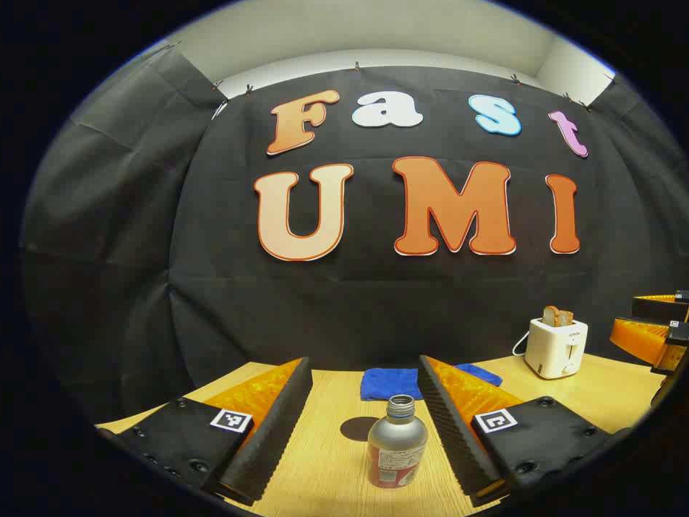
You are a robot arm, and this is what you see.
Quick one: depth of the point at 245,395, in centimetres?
9.5
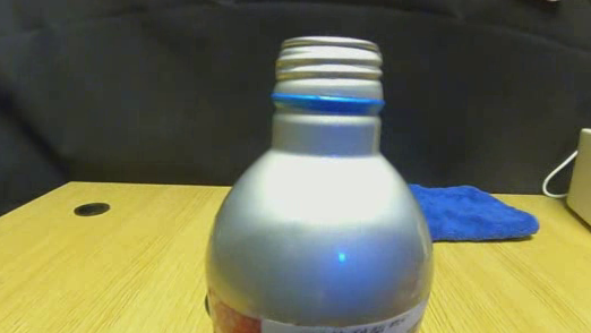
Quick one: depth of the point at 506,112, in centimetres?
51.4
